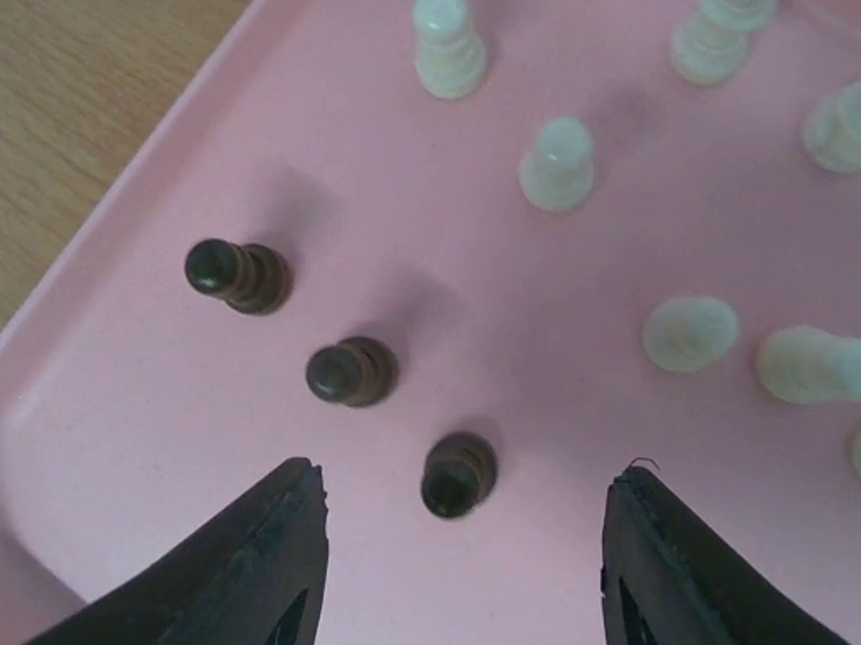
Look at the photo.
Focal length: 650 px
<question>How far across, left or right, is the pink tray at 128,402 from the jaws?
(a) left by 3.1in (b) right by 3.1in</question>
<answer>(a) left by 3.1in</answer>
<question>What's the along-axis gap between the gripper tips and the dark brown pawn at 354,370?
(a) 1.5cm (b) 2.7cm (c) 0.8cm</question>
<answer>(b) 2.7cm</answer>
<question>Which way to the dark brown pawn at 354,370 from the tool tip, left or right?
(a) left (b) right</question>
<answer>(a) left</answer>
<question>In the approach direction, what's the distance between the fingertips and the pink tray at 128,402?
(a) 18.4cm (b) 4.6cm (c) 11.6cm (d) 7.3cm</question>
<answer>(b) 4.6cm</answer>
